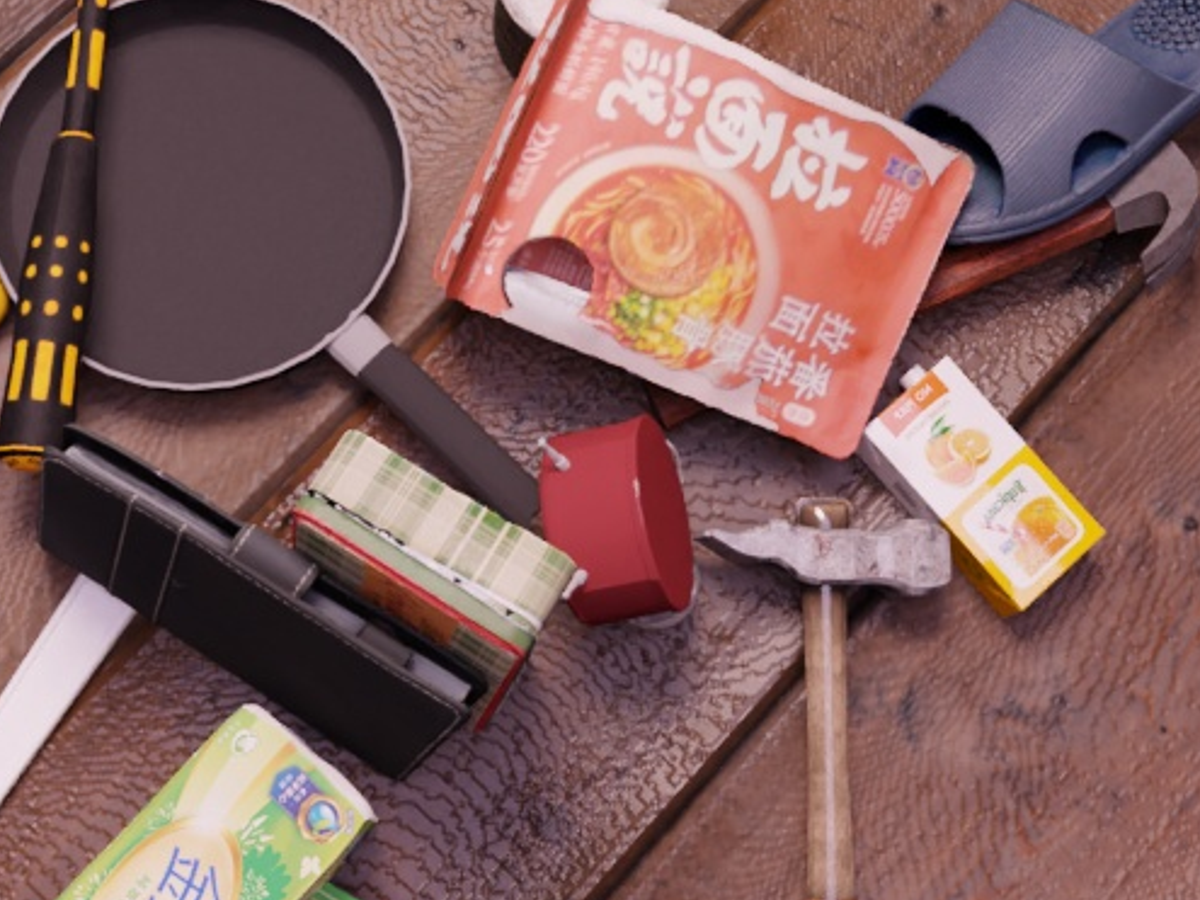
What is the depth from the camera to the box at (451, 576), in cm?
97.9
